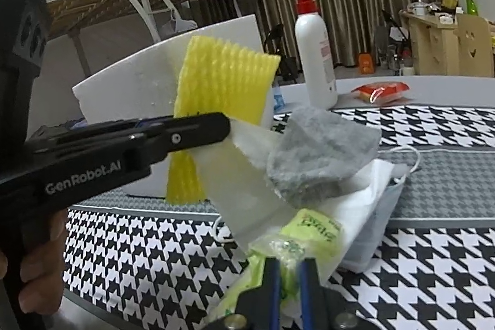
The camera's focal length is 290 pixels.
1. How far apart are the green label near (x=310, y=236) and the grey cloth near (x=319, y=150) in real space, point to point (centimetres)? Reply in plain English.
Measured point to point, the green label near (x=310, y=236) and the grey cloth near (x=319, y=150) are 5.1 cm apart.
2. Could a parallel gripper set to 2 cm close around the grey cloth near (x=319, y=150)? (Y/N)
N
